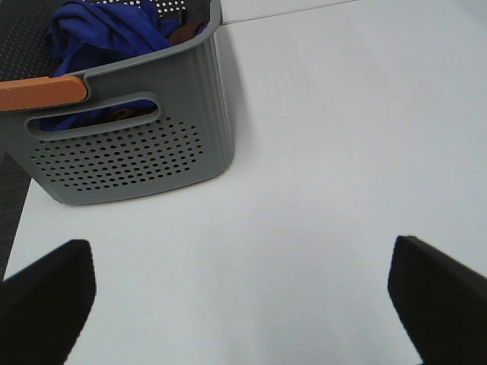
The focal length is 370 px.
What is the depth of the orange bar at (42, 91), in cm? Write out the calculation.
Real span ≈ 2.5 cm
Edges: (41, 77), (44, 107)
Span in pixels = √((44 - 41)² + (107 - 77)²) = 30 px
Depth = focal length · real span / span in pixels = 370 · 2.5 / 30 = 30.8 cm
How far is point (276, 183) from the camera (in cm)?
45.2
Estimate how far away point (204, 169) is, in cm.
44.3
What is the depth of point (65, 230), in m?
0.443
